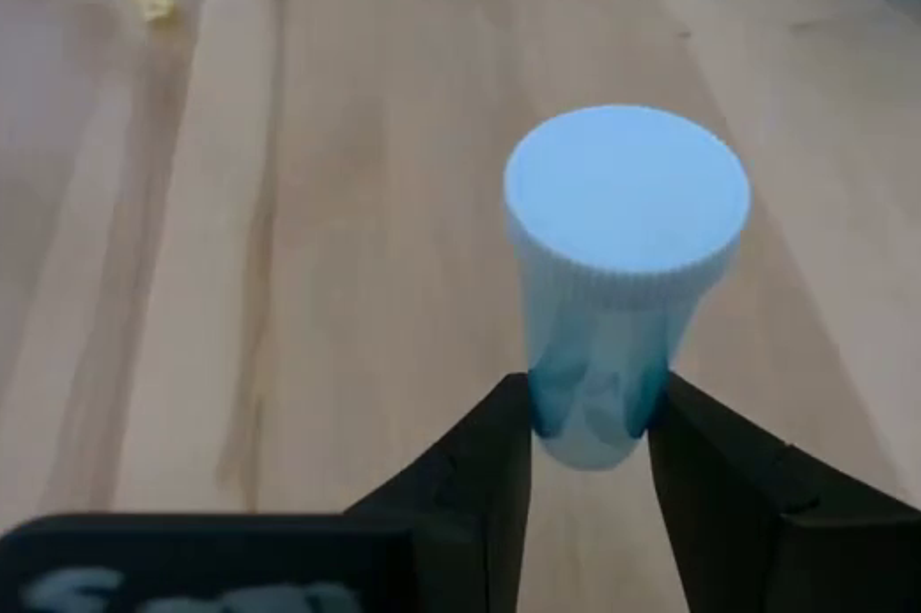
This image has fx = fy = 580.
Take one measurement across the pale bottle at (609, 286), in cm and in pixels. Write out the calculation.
Actual span: about 2.3 cm
Opposite edges: (523, 298), (723, 271)
Span in pixels = sqrt((723 - 523)^2 + (298 - 271)^2) = 202 px
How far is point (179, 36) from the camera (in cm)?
29.6
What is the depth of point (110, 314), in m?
0.213
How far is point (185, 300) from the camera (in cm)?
21.3
